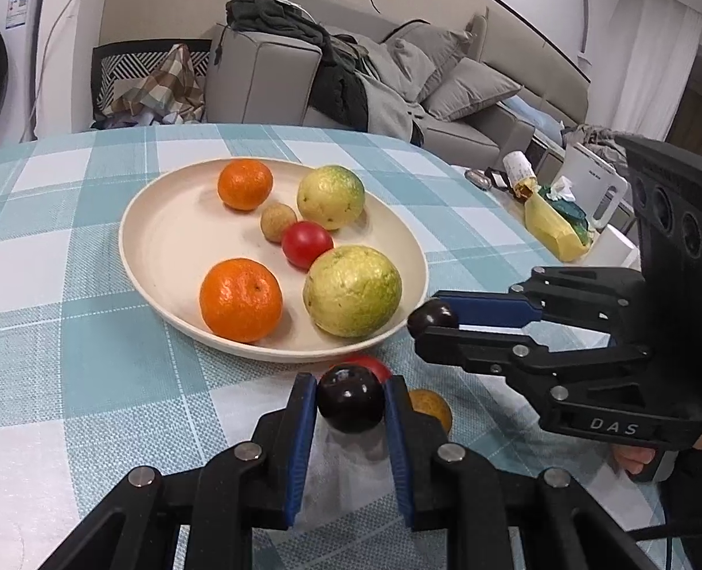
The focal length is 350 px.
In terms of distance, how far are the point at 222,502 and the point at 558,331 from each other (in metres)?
0.301

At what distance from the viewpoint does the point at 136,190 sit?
9.45 inches

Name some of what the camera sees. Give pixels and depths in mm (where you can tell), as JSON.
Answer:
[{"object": "cream plate", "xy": [164, 232], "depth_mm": 207}, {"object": "small yellow-brown fruit", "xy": [431, 407]}, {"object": "yellow bag", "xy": [554, 226], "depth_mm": 596}, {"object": "dark plum", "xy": [351, 399], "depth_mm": 112}, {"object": "red tomato", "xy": [374, 365]}]

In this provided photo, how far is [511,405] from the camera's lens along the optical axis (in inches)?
7.69

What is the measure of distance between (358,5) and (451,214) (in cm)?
155.5

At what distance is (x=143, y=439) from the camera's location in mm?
119

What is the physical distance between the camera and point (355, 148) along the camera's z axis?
44.0 centimetres

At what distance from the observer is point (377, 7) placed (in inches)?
52.69

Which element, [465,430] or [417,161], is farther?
[417,161]

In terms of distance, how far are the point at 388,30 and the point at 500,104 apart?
650mm

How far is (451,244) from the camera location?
0.320 m

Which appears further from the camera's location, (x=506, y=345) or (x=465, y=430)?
(x=465, y=430)

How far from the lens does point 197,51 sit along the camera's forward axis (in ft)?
3.763

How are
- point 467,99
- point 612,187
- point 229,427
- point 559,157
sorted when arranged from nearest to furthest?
point 229,427, point 612,187, point 559,157, point 467,99

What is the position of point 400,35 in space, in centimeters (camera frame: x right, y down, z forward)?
(22.0, -109.9, 125.9)

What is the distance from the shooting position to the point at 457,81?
1283 mm

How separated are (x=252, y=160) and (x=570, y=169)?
2.696ft

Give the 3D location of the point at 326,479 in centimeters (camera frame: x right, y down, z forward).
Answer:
(-1.1, 8.3, 13.4)
